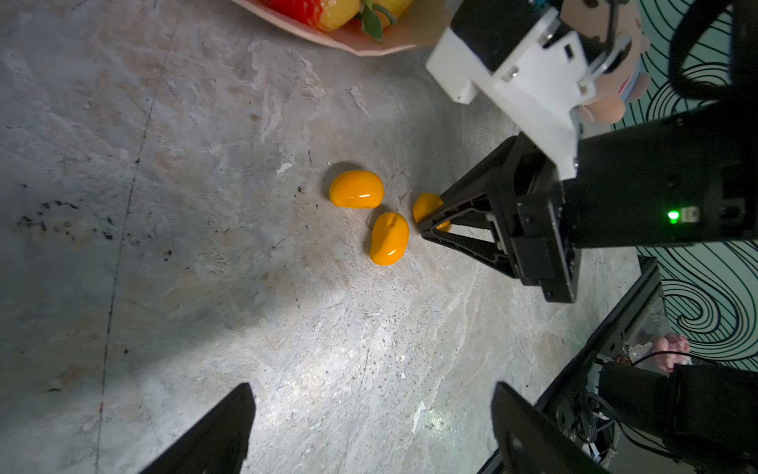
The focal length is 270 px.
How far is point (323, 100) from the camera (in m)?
0.19
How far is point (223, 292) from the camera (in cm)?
15.3
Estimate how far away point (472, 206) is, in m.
0.17
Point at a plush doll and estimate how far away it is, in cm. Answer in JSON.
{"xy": [622, 86], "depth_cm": 26.7}
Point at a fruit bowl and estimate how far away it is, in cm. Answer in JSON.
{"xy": [419, 27], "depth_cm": 15.9}
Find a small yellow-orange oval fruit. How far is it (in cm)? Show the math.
Position in the image: (356, 190)
Endpoints: (329, 189), (383, 189)
Size in the image = 383 - 329 = 54 px
True size ≈ 3.6 cm
Depth = focal length × true size / size in the image = 270 × 3.6 / 54 = 18.0 cm
